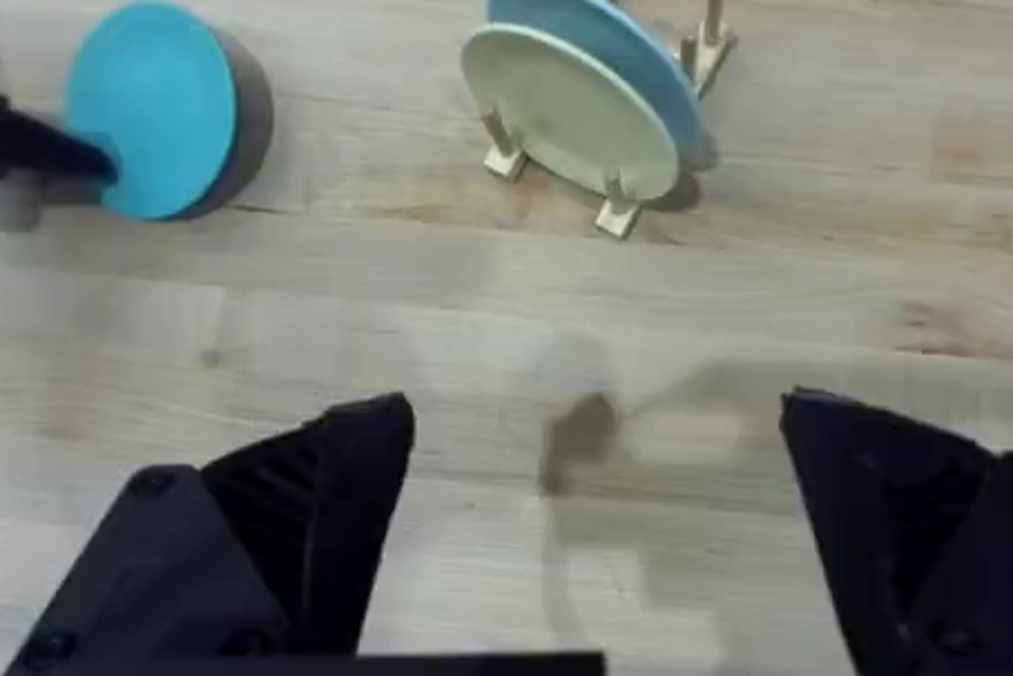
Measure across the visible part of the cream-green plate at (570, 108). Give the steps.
True size ≈ 11.1 cm
Edges: (469, 38), (669, 188)
Size in pixels = sqrt((669 - 469)^2 + (188 - 38)^2) = 250 px
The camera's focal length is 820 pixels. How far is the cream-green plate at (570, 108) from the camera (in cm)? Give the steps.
Depth = focal length * true size / size in pixels = 820 * 11.1 / 250 = 36.4 cm
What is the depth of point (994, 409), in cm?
42.0
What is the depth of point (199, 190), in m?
0.42
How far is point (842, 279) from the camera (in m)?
0.43
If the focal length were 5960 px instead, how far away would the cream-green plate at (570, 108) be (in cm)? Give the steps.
Depth = focal length * true size / size in pixels = 5960 * 11.1 / 250 = 264.6 cm
